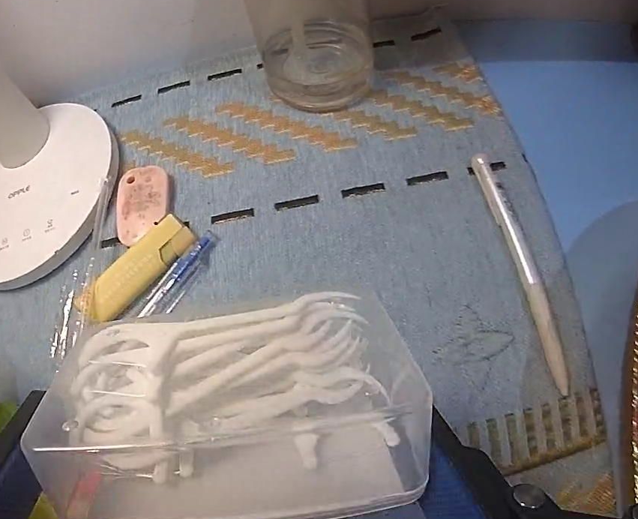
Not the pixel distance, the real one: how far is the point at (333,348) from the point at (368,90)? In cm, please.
They're about 23.5 cm apart.
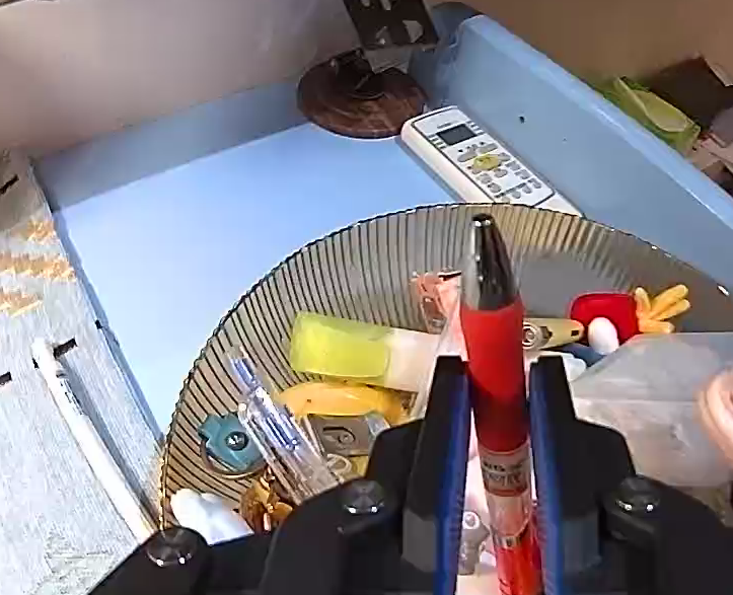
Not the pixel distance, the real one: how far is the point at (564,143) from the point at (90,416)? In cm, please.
They're about 31.8 cm apart.
